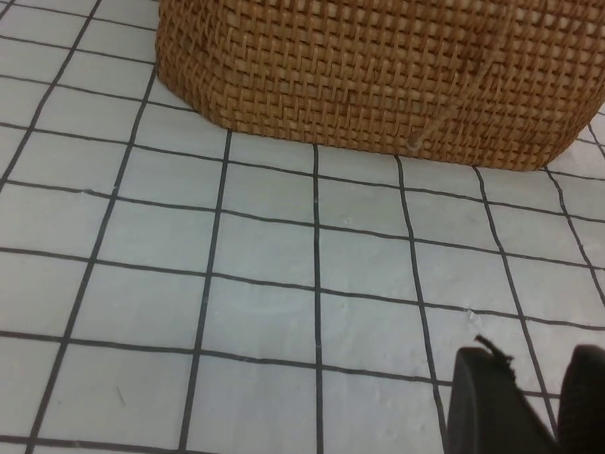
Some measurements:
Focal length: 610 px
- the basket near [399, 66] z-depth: 31cm.
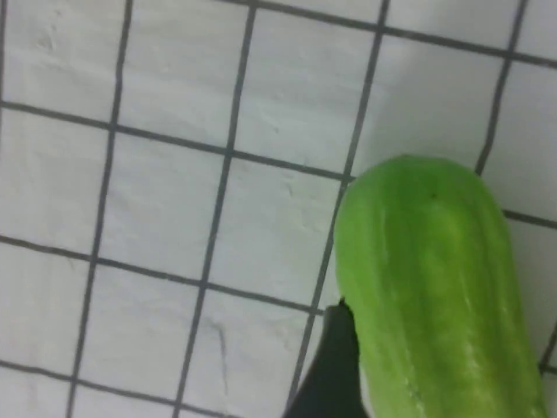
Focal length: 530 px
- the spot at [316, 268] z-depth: 18cm.
